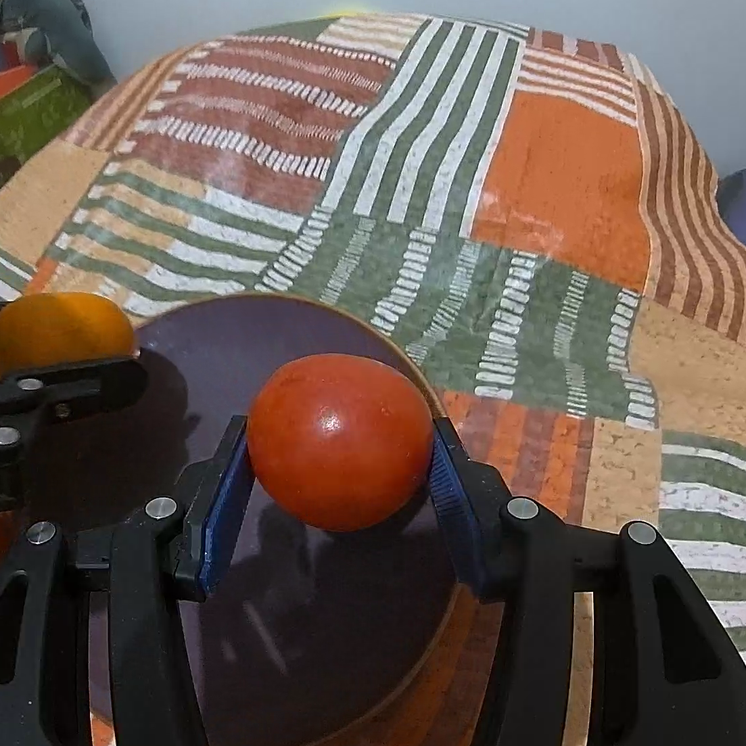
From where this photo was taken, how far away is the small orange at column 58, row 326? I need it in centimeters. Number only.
12.7
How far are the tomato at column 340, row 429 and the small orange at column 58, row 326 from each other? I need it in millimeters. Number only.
110
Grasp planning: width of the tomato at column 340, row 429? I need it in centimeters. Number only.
4.7
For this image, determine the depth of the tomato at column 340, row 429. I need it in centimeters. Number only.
9.1
